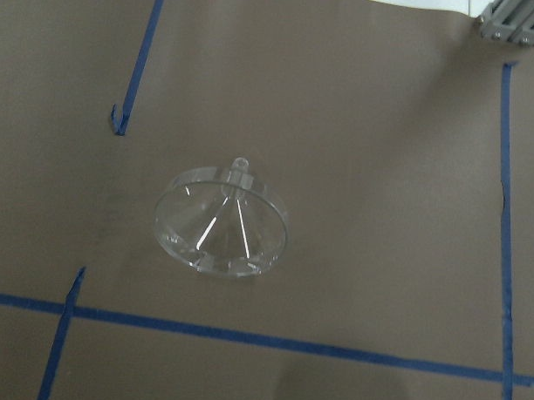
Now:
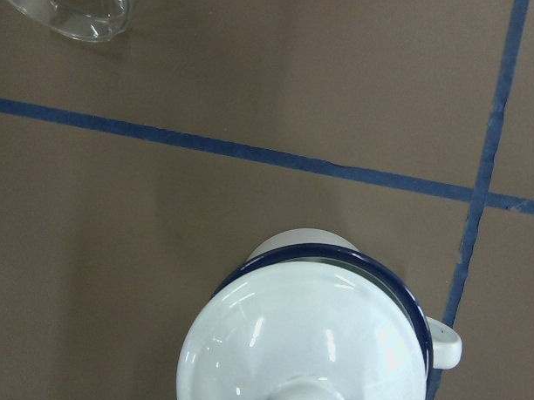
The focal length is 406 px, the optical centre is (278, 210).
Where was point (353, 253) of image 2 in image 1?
out of view
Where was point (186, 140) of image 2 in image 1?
[288, 344]
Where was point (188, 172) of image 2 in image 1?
[290, 370]
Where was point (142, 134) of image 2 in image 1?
[254, 340]
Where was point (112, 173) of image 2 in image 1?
[230, 373]
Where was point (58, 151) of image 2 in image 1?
[187, 356]
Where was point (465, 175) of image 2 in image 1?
[494, 362]
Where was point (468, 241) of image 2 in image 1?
out of view
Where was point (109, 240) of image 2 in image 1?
out of view
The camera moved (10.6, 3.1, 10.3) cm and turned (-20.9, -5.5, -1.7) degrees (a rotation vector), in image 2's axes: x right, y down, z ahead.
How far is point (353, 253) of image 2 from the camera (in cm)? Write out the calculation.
In image 1: out of view, so can't triangulate
Depth by eye ≈ 19.2 cm
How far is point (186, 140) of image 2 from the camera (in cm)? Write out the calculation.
In image 1: (288, 344)
Lens distortion: small
Without the rotation = (288, 344) rotated by (20.9, 5.5, 1.7) degrees = (324, 192)
Disparity in x = 324 - 186 = 138 px
Pixels from centre = 324 - 278 = 46 px
Depth = (focal length × move right - pixels from centre × move ahead) / disparity = (406 × 10.6 - 46 × 10.3) / 138 = (4303.6 - 473.8) / 138 = 3829.8 / 138 = 27.8 cm
